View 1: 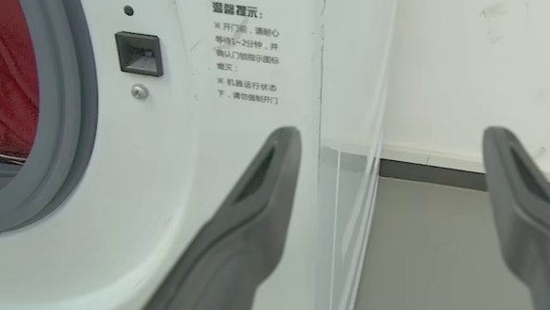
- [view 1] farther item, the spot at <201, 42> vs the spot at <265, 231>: The spot at <201, 42>.
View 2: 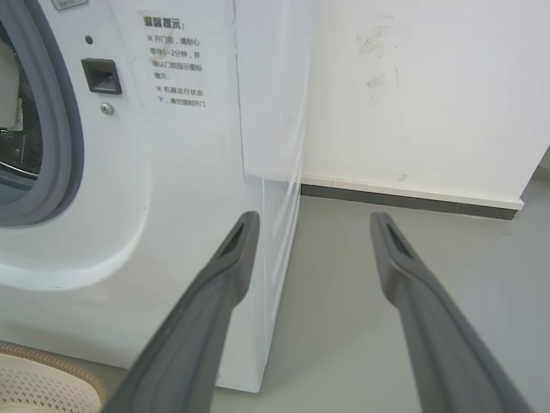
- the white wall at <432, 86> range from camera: 67 cm.
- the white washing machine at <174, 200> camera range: 23 cm.
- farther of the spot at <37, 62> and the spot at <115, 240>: The spot at <115, 240>.
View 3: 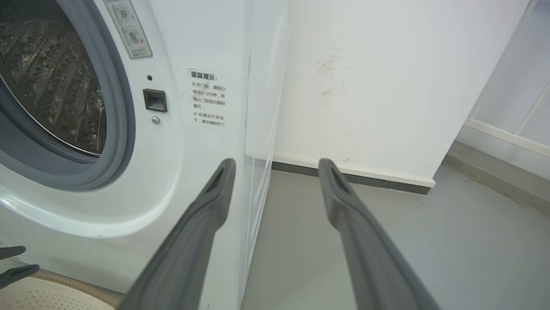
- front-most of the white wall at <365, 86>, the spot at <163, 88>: The spot at <163, 88>.
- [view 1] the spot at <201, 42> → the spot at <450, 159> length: 77 cm.
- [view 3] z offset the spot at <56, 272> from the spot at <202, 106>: 26 cm.
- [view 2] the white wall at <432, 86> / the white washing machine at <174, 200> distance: 71 cm.
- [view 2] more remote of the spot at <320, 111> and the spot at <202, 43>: The spot at <320, 111>.
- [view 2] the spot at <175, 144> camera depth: 20 cm.
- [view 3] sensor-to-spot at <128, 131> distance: 25 cm.
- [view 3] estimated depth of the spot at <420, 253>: 65 cm.
